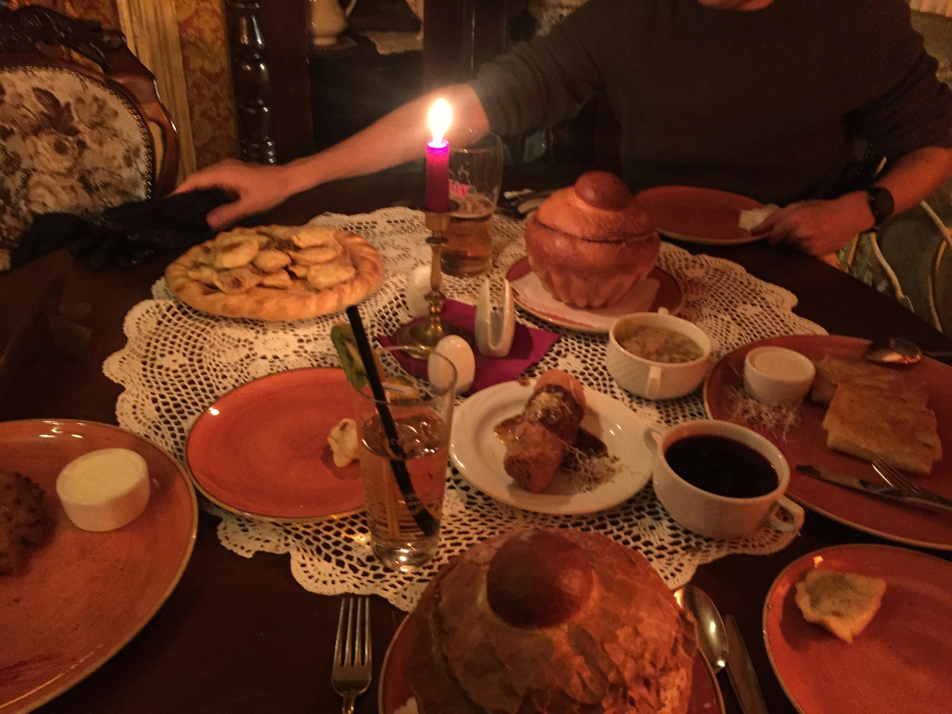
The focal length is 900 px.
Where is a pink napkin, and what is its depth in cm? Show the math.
Position in the image: (489, 367)
Edge pixels: (377, 340), (547, 351)
Size in pixels = √((547 − 377)² + (351 − 340)²) = 170 px
True size ≈ 17.7 cm
Distance from the camera = focal length × true size / size in pixels = 900 × 17.7 / 170 = 93.7 cm
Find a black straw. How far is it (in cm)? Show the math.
Position in the image: (390, 428)
Edge pixels: (350, 307), (427, 535)
Size in pixels = √((427 − 350)² + (535 − 307)²) = 241 px
True size ≈ 17.8 cm
Distance from the camera = focal length × true size / size in pixels = 900 × 17.8 / 241 = 66.5 cm
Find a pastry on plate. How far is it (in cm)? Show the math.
Position in the image: (276, 271)
Edge pixels: (166, 279), (381, 266)
Size in pixels = √((381 − 166)² + (279 − 266)²) = 215 px
True size ≈ 23.7 cm
Distance from the camera = focal length × true size / size in pixels = 900 × 23.7 / 215 = 99.2 cm
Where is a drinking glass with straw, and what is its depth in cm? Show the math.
Position in the image: (402, 446)
Edge pixels: (398, 346), (407, 567)
Size in pixels = √((407 − 398)² + (567 − 346)²) = 221 px
True size ≈ 16.7 cm
Distance from the camera = focal length × true size / size in pixels = 900 × 16.7 / 221 = 68.0 cm
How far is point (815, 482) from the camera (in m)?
0.776
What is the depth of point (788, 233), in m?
1.165
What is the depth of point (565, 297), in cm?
100.0
